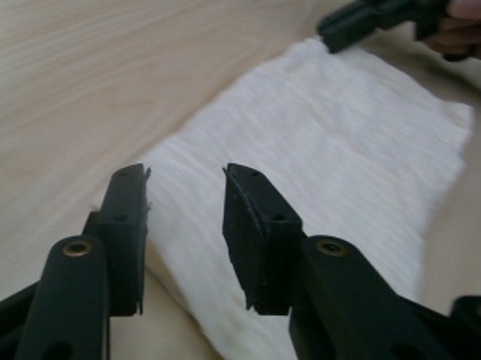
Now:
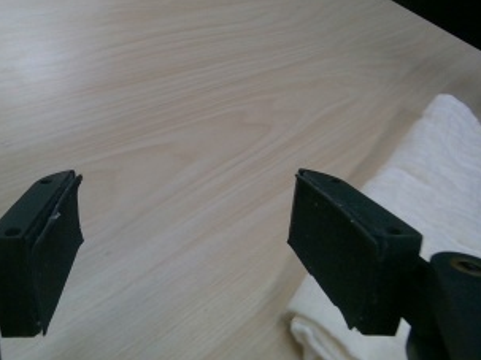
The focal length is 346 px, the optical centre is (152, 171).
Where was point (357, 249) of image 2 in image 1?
on the gripper
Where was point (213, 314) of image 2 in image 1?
out of view
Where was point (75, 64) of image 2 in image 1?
out of view
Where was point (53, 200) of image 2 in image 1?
on the gripper
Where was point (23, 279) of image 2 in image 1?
on the gripper
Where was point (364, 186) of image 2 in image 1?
[272, 165]
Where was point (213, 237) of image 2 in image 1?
hidden
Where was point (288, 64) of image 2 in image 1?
[174, 13]
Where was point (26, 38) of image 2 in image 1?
out of view
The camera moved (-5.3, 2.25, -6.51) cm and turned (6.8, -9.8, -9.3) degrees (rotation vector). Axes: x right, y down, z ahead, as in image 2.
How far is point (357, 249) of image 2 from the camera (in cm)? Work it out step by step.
Match in image 1: it moves with the camera, so can't triangulate
Depth by eye ≈ 7.2 cm
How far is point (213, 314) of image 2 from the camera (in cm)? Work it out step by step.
Match in image 1: out of view, so can't triangulate
Depth by eye ≈ 17.0 cm
